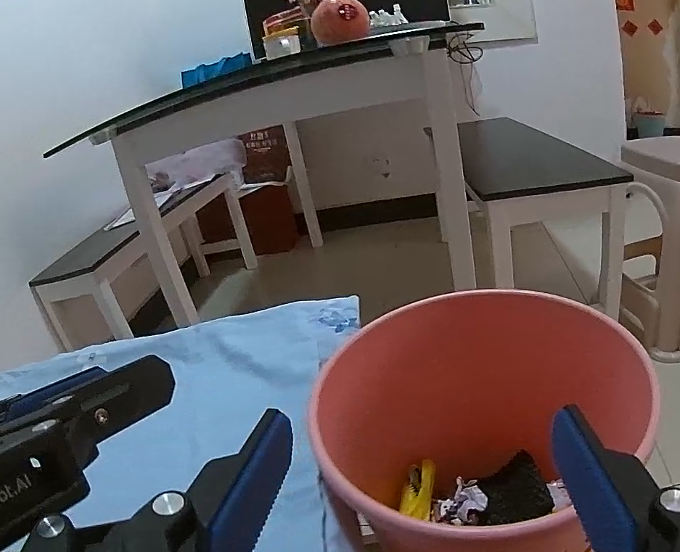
Estimate depth: pixel (392, 1). No need to be exact. -> Looks like 134 centimeters.
Taking pixel (554, 409) as the reference, how far behind it is pixel (668, 310) in depth? No need to be exact. -> About 46 centimeters further away.
How far is pixel (440, 521) away from pixel (633, 68)? No need to be exact. -> Roughly 326 centimeters in a straight line.
Is pixel (498, 386) nearer to the camera than pixel (633, 68), or the other way round? -> Looks like pixel (498, 386).
which is deeper pixel (591, 162) or pixel (440, 521) -> Pixel (591, 162) is the more distant one.
